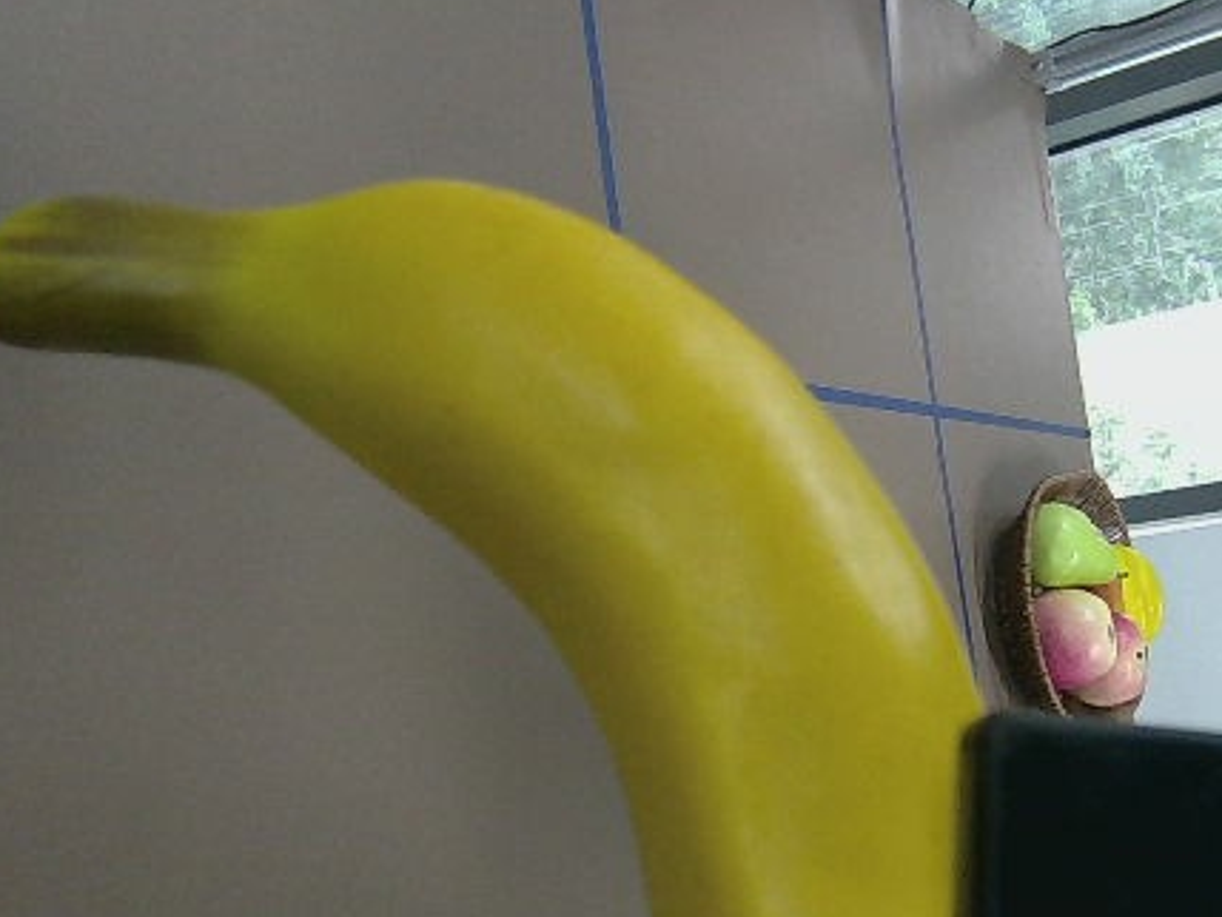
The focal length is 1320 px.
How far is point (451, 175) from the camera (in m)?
0.60
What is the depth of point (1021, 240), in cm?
127.9
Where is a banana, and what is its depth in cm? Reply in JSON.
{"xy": [511, 363], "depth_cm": 14.3}
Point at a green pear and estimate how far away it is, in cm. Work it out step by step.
Location: (1069, 551)
Endpoints: (1075, 508), (1075, 585)
Size in the image = 585 - 508 = 77 px
Real size ≈ 6.4 cm
Distance = focal length * real size / size in the image = 1320 * 6.4 / 77 = 109.7 cm
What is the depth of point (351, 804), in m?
0.50
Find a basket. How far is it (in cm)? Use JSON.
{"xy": [1012, 562], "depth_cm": 108.9}
